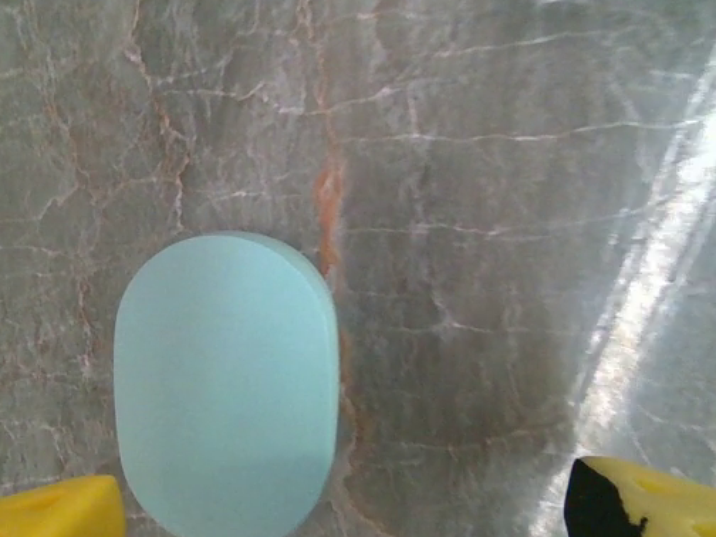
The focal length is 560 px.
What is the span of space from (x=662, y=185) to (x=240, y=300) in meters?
0.086

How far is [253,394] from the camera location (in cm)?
10.2

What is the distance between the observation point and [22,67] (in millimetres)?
118

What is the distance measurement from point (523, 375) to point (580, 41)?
0.224ft

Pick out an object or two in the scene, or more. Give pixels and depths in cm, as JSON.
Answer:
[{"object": "teal oval case", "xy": [228, 391], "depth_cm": 10.2}]

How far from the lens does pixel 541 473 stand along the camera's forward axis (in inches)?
4.79

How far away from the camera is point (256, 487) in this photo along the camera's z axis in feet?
0.338

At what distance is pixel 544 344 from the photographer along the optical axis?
0.119 meters

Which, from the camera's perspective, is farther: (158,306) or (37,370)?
(37,370)

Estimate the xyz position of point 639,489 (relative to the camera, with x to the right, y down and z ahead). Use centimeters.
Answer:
(3.8, 3.0, 7.5)

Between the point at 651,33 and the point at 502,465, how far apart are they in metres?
0.093

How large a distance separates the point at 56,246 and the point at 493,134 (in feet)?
0.320

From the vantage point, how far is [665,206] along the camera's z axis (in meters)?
0.115

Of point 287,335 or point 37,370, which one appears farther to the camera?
point 37,370

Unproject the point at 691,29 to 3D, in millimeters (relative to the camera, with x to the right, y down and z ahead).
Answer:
(64, -46, 111)

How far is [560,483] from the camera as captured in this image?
122mm

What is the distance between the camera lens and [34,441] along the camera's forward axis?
12.7 cm
